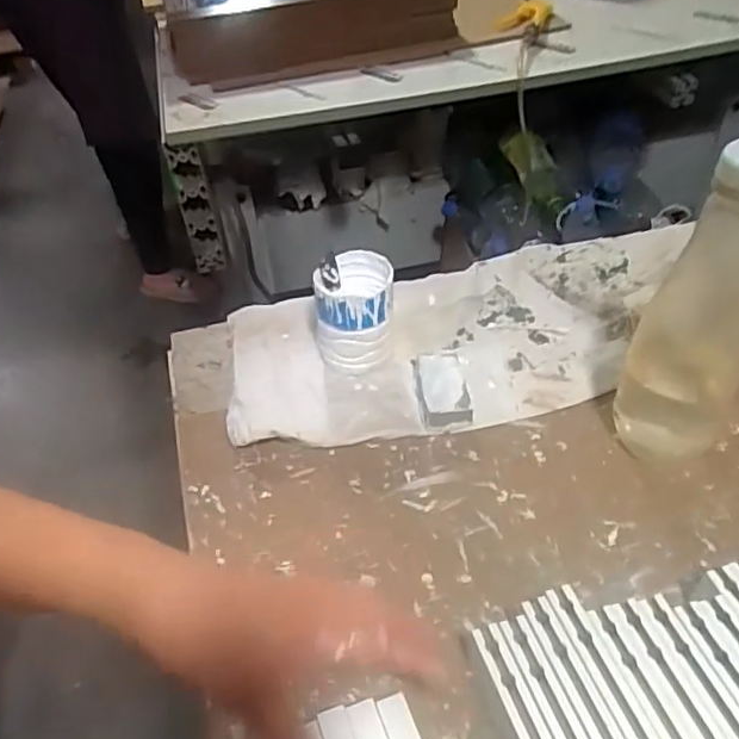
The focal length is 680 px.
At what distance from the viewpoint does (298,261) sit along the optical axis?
1683mm

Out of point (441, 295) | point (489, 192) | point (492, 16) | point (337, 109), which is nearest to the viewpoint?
point (441, 295)

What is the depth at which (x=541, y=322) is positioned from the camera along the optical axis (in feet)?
2.066

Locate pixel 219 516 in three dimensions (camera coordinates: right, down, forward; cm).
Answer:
(-10.9, 10.8, 48.9)

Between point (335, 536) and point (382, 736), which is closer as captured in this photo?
point (382, 736)

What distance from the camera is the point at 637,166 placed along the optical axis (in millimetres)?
1423

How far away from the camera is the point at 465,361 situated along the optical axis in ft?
1.949

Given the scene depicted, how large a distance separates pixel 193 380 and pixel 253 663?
351 mm

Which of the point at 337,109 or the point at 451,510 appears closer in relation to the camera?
the point at 451,510

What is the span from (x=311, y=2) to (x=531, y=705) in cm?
114.5

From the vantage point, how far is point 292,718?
0.299m

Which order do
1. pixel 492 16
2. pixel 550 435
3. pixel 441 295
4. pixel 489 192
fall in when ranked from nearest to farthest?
pixel 550 435, pixel 441 295, pixel 492 16, pixel 489 192

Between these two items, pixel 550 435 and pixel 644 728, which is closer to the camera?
pixel 644 728

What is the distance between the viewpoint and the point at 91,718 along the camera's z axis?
1324 millimetres

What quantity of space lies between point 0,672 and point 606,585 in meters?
1.354

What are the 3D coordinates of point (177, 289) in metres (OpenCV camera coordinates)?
(-0.652, -0.269, 2.323)

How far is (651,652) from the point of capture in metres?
0.360

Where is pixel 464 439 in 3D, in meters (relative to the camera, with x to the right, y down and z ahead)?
(0.074, 0.055, 0.530)

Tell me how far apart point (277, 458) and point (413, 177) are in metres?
1.146

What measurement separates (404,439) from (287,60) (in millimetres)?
903

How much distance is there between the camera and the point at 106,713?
4.365 feet

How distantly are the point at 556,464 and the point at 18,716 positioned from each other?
4.311 ft

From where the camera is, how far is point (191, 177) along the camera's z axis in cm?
116.0
